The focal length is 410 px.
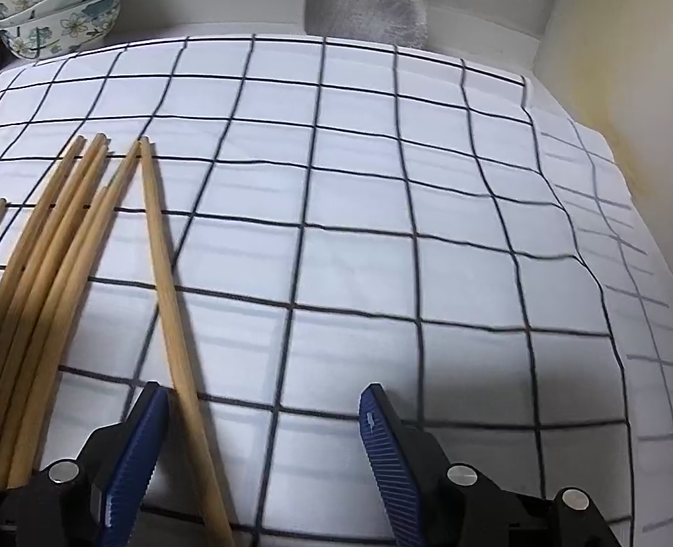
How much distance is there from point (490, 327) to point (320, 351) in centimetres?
6.7

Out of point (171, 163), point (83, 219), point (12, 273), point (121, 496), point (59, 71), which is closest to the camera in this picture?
point (121, 496)

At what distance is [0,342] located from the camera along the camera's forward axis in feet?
0.367

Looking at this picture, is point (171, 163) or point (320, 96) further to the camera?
point (320, 96)

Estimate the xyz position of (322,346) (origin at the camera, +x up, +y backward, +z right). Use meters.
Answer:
(-0.025, -0.137, -0.004)

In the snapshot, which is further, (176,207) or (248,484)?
(176,207)

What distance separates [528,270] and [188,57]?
0.778 feet

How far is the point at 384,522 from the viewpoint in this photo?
0.104 meters

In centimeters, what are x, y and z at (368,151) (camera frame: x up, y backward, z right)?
(6.4, -20.8, 1.8)

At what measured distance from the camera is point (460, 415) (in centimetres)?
12.8

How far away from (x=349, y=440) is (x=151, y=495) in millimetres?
63

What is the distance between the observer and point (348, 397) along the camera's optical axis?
0.418 ft

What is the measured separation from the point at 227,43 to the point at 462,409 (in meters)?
0.254

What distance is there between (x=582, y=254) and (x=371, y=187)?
0.115 m

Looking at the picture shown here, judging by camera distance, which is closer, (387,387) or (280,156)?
(387,387)

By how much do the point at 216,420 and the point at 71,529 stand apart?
0.066 metres

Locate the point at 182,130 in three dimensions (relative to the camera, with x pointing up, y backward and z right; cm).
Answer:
(8.0, -20.3, -8.1)

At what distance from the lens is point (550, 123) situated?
0.246 meters

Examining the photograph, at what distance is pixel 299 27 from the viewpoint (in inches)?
13.13

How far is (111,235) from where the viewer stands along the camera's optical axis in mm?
153

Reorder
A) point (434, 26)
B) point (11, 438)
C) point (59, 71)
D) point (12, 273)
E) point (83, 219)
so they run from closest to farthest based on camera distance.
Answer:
point (11, 438) → point (12, 273) → point (83, 219) → point (59, 71) → point (434, 26)

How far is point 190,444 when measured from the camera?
4.20 inches

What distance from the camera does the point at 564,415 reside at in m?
0.131
